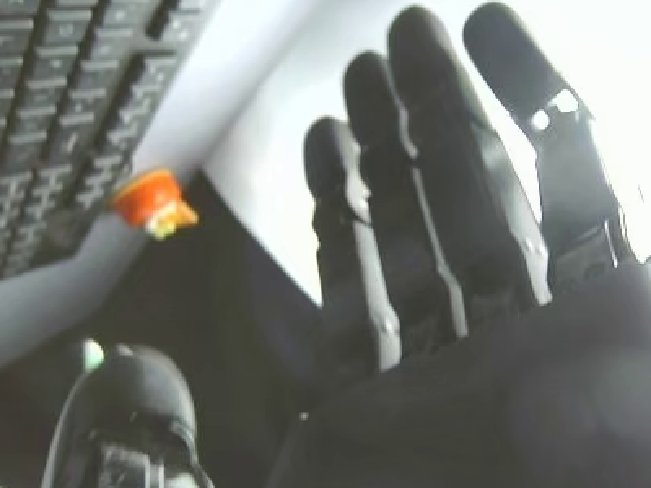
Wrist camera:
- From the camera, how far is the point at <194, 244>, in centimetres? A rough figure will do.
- It's 57 centimetres away.
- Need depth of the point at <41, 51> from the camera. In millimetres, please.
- Around 207 millimetres.
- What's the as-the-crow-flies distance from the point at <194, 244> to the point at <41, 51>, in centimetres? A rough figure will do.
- My estimate is 37 centimetres.
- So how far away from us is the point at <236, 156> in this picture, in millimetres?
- About 503 millimetres from the camera.
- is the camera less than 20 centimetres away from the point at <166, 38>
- nope
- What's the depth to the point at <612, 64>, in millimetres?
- Looks like 345 millimetres.
